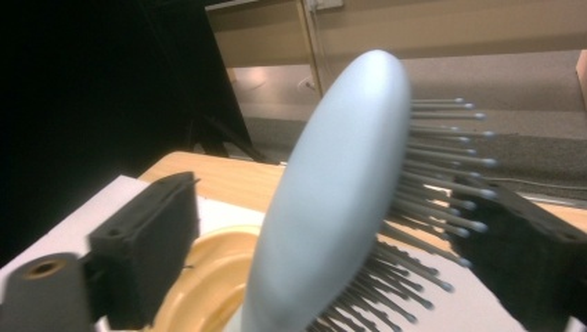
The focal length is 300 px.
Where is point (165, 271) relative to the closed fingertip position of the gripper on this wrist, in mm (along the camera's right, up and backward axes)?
(-42, -21, 35)

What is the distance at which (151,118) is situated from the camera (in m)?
1.320

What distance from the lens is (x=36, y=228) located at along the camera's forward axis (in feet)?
3.374

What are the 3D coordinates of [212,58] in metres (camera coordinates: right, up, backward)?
(-0.342, 0.456, -1.277)

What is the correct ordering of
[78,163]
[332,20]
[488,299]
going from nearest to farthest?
1. [488,299]
2. [78,163]
3. [332,20]

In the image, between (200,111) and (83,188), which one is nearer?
(83,188)

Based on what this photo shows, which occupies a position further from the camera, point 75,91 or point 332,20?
point 332,20

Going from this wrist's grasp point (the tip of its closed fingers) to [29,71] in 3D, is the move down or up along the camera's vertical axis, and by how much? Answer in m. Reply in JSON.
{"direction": "up", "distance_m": 0.311}

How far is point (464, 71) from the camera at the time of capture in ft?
5.756

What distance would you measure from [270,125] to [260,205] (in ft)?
5.237

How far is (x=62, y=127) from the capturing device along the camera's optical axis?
3.457 feet

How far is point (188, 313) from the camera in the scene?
0.193 m

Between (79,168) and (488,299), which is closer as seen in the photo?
(488,299)

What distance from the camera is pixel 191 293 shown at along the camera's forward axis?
0.193 meters

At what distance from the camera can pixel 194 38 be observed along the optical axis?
3.982ft

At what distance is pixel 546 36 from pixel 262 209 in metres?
1.301

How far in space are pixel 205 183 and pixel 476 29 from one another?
1.283 m

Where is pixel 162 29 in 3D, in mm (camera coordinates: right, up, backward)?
(-521, 544, -1195)

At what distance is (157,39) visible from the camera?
3.943 feet

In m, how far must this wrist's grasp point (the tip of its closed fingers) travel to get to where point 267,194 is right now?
0.268

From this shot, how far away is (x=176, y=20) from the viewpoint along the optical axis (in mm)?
1171

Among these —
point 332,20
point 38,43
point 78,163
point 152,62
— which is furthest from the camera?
point 332,20

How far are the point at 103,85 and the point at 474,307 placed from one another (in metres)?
1.324

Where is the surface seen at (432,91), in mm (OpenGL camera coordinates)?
(774, 410, -1662)

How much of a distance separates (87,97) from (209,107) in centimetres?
49.2

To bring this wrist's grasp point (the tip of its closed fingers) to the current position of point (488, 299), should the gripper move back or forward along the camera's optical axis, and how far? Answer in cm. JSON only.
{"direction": "forward", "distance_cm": 9.8}

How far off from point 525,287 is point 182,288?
0.585ft
